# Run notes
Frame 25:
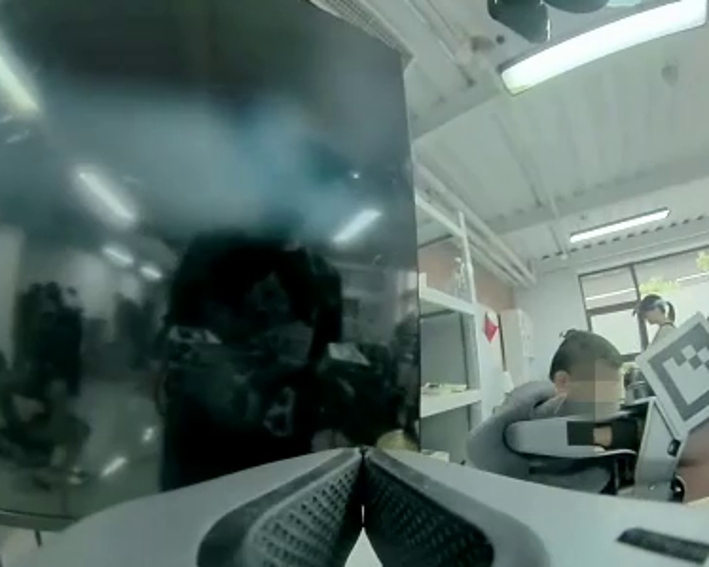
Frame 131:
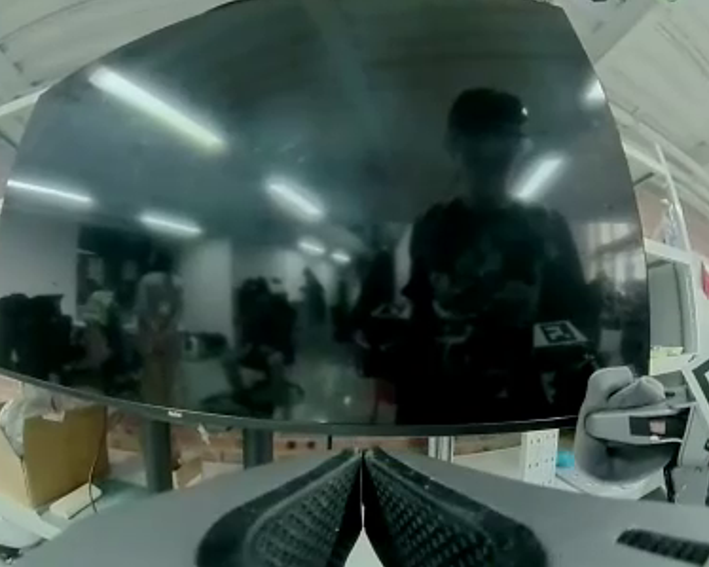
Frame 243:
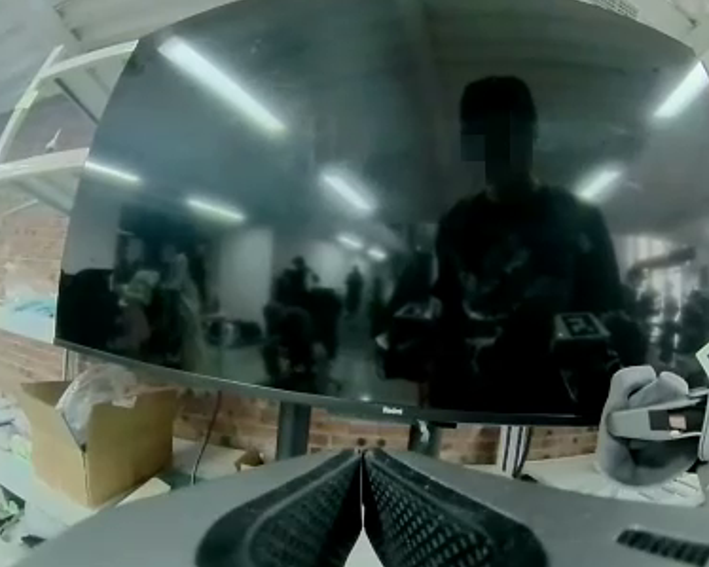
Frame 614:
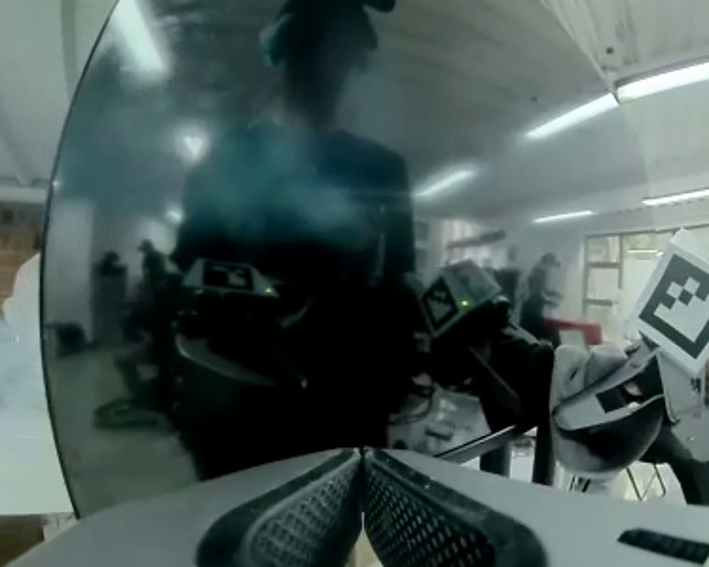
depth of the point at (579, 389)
around 21.7 centimeters

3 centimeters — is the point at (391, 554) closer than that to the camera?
no

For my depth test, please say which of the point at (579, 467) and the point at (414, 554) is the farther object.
the point at (579, 467)

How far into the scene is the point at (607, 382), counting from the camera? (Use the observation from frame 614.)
around 19.0 centimeters

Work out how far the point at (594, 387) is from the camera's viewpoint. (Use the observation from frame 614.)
around 19.9 centimeters

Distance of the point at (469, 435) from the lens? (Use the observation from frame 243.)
around 113.1 centimeters

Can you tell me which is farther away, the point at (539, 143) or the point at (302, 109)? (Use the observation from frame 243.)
the point at (302, 109)

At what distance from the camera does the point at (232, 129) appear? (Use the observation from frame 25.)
around 28.3 centimeters

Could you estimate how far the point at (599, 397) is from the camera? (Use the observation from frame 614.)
around 18.6 centimeters

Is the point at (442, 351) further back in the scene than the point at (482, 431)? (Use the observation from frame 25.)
yes

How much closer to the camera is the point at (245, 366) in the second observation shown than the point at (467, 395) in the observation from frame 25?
85.9 centimeters

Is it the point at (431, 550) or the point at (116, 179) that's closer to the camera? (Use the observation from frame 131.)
the point at (431, 550)

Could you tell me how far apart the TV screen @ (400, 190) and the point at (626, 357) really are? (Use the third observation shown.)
around 33.3 centimeters

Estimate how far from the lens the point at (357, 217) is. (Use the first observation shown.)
around 35.4 centimeters

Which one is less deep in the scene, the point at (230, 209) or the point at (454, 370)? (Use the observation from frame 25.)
the point at (230, 209)

